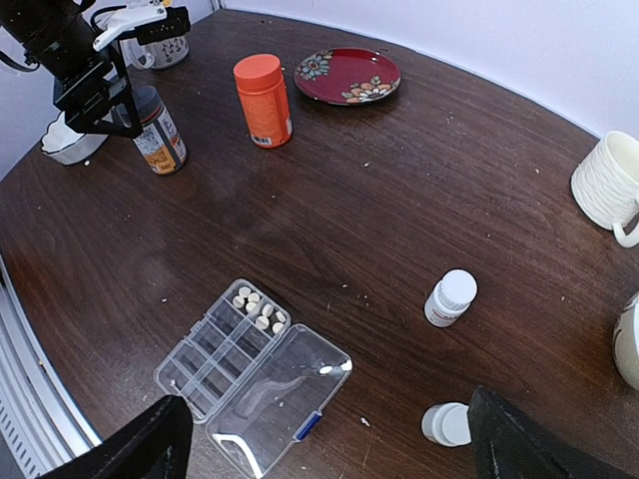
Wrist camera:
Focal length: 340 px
If the picture loses rows of pixels from its bottom, does the mug at x=604, y=184 outlast the small white bottle at x=453, y=293?
Answer:
yes
Should a planner that only sees the left half of the picture be able to grasp the small white bottle at x=453, y=293?
Answer:
no
A lid slides in horizontally and hides the orange bottle at x=258, y=72 only after hiding the mug at x=604, y=184. From which side of the image does it enter: right or left?
Answer:
right
